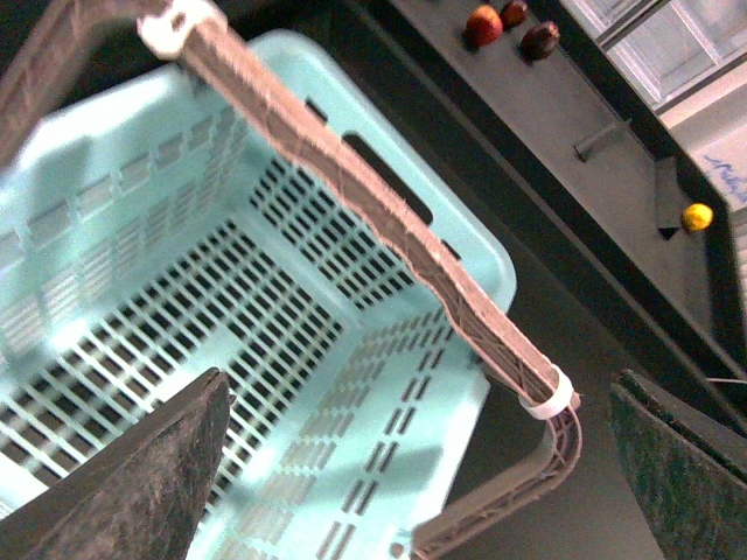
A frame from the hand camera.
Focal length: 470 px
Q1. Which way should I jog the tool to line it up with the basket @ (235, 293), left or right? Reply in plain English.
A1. Confirmed: left.

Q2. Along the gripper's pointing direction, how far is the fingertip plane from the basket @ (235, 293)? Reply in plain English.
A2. 0.317 metres forward.

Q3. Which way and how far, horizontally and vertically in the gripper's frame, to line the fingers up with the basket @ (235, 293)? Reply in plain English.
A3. Move the gripper 0.145 metres left and 0.167 metres down.

